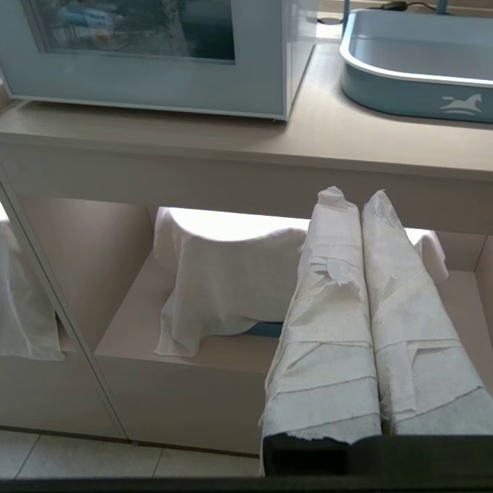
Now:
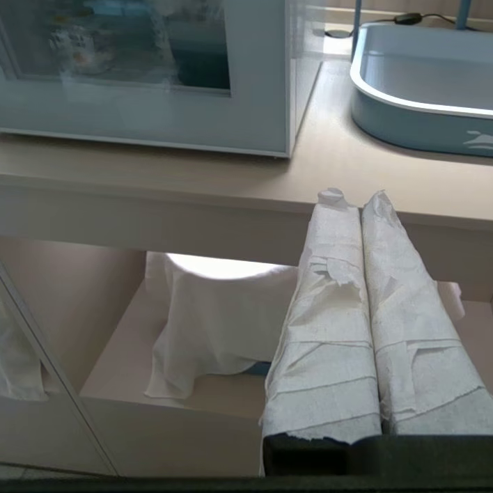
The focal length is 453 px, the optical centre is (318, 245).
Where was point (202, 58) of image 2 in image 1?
[211, 31]
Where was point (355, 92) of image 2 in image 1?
[344, 66]
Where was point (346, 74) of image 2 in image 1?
[336, 54]
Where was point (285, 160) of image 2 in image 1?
[283, 122]
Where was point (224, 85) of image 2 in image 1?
[229, 56]
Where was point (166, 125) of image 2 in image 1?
[179, 92]
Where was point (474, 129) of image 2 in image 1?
[448, 95]
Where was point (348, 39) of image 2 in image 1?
[339, 25]
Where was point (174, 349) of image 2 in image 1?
[181, 309]
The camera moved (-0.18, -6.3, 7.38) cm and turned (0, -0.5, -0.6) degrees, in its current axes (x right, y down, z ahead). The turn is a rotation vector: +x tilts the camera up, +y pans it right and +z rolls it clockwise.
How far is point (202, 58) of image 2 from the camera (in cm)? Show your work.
Match in image 1: (211, 31)
Lens distortion: small
Without the rotation = (211, 31) rotated by (0, 0.5, 0.6) degrees = (217, 30)
Shift in y = 30 - 58 = -28 px
Pixels from centre = 30 - 245 = -215 px
Depth = (focal length * move down - pixels from centre * move ahead) / shift = (453 * (-6.3) - (-215) * 7.38) / (-28) = (-2853.9 - (-1586.7)) / (-28) = -1267.2 / (-28) = 45.3 cm
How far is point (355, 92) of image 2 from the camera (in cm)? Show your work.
Match in image 1: (344, 66)
Lens distortion: small
Without the rotation = (344, 66) rotated by (0, 0.5, 0.6) degrees = (350, 66)
Shift in y = 66 - 92 = -26 px
Pixels from centre = 66 - 245 = -179 px
Depth = (focal length * move down - pixels from centre * move ahead) / shift = (453 * (-6.3) - (-179) * 7.38) / (-26) = (-2853.9 - (-1321.02)) / (-26) = -1532.88 / (-26) = 59.0 cm
